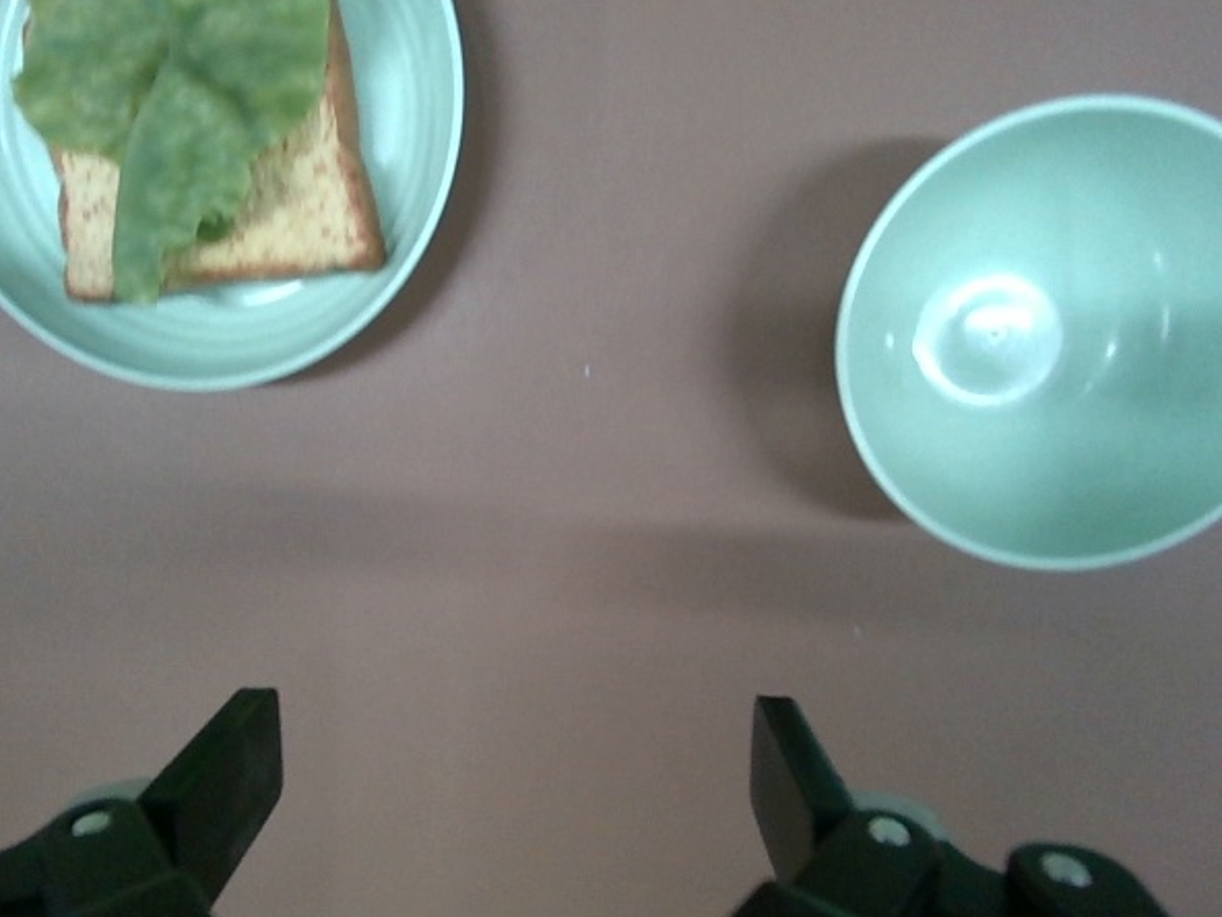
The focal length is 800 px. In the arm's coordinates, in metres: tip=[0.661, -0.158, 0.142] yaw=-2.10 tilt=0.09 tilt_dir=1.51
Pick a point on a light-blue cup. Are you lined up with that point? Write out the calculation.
Light-blue cup: pixel (1031, 319)
Going straight down, the gripper lands at: (572, 548)
Gap right in the image ≈ 0.161 m
Gap up in the image ≈ 0.084 m
Image right, in the arm's axes = (cos(yaw), sin(yaw)) = (cos(-2.10), sin(-2.10)) = (-0.505, -0.863)
Image up, in the arm's axes = (-sin(yaw), cos(yaw)) = (0.863, -0.505)
Move = gap right × image right + gap up × image up = 0.161 × (-0.505, -0.863) + 0.084 × (0.863, -0.505) = (-0.009, -0.181) m
New position = tip + move = (0.661, -0.158) + (-0.009, -0.181) = (0.652, -0.339) m
Distance to move = √((-0.009)² + (-0.181)²) = 0.181 m
Lined up (within 0.02 m)? 0.181 ≥ 0.02, so no
